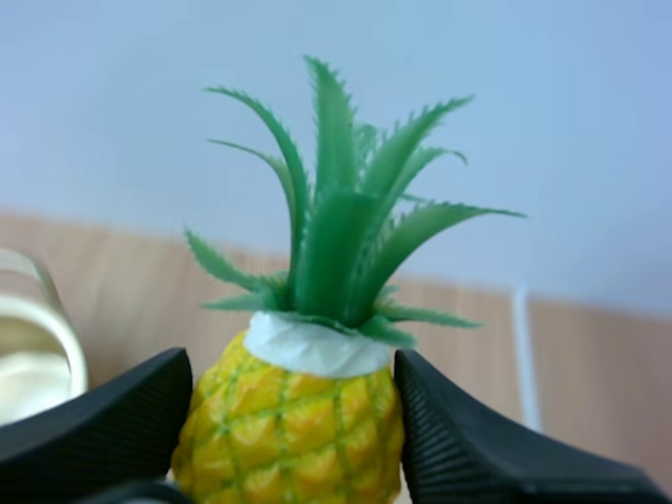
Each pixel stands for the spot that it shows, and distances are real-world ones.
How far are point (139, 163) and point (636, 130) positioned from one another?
0.348 m

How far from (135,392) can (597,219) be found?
0.326 meters

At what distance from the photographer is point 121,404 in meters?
0.086

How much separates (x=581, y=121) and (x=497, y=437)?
0.234 meters

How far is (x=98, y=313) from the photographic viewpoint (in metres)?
0.374

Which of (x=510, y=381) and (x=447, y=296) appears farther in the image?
(x=447, y=296)

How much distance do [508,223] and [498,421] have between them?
10.57 inches

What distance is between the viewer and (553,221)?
310 mm

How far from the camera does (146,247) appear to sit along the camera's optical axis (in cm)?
41.8

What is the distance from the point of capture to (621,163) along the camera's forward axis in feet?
0.851

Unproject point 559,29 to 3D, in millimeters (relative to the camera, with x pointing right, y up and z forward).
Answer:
(109, 112, 200)

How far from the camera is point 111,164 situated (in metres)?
0.332

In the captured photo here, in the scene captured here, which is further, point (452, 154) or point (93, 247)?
point (93, 247)

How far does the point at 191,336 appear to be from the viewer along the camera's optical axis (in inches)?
14.40

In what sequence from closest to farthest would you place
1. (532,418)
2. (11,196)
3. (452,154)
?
(452,154) < (532,418) < (11,196)

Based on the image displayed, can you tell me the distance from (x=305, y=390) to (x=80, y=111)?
11.64 inches

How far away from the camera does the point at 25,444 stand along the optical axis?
2.52 inches

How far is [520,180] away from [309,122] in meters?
0.151

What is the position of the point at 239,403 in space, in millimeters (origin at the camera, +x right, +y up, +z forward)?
(-23, -34, 93)

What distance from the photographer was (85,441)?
74 millimetres

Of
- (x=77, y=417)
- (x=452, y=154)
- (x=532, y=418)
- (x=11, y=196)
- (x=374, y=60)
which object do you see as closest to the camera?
(x=77, y=417)

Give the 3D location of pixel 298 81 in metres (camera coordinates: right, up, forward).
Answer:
(-0.024, 0.104, 0.242)

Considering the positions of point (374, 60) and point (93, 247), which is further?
point (93, 247)
